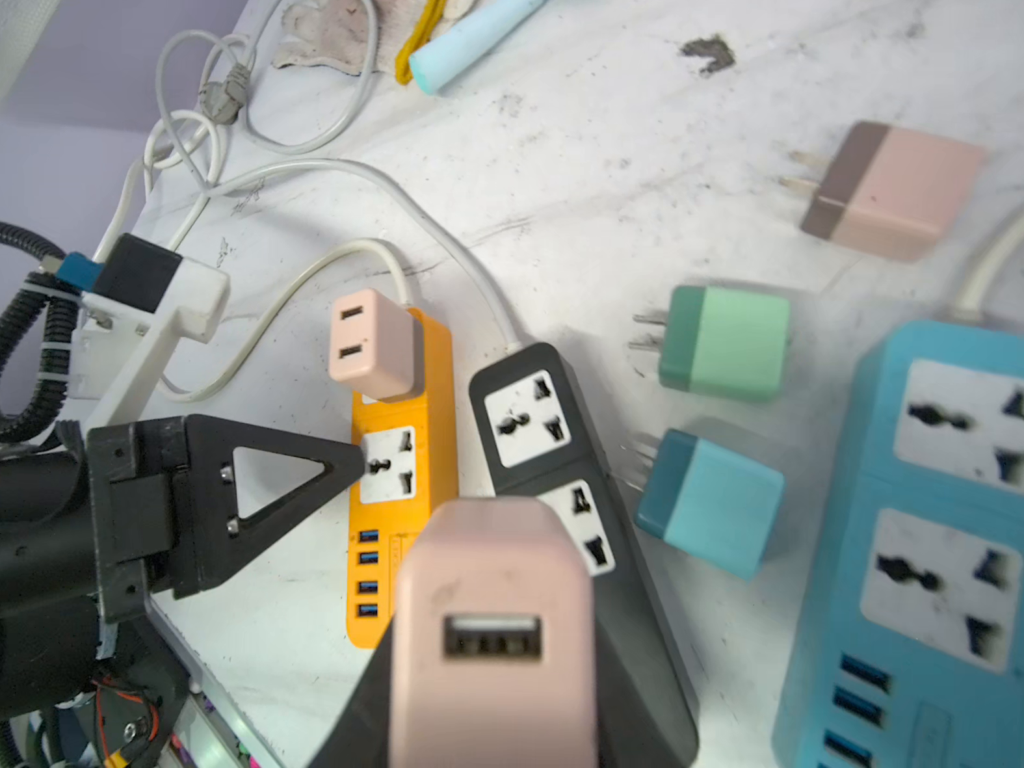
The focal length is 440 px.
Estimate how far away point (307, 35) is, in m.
0.415
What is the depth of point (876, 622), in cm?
13.9
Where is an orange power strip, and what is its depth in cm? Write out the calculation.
Position in the image: (403, 433)
Opposite edges: (361, 477), (457, 480)
Apparent span = √((457 - 361)² + (480 - 477)²) = 96 px
Actual span ≈ 5.0 cm
Depth = focal length × actual span / apparent span = 440 × 5.0 / 96 = 22.9 cm
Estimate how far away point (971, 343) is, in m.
0.147
